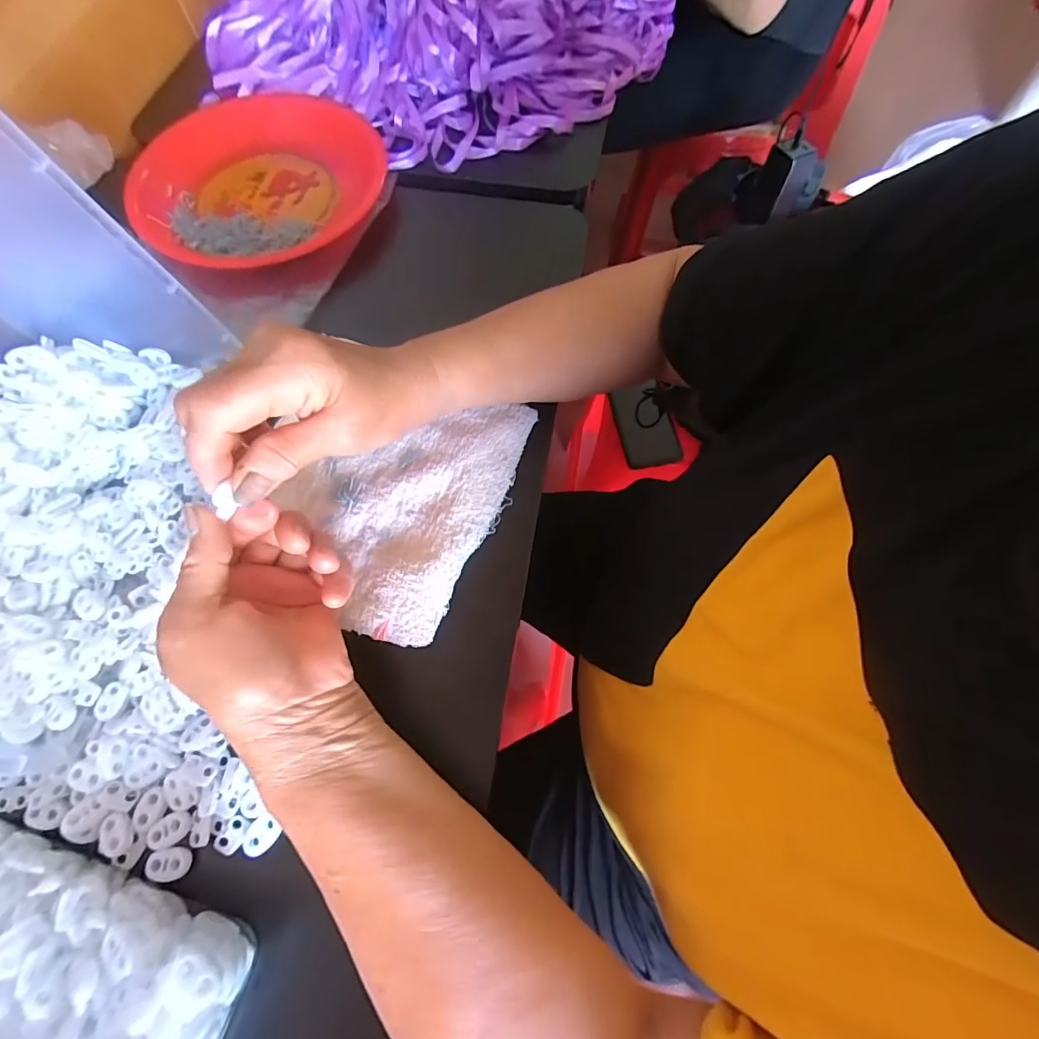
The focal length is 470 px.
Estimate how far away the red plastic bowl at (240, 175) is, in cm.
45.5
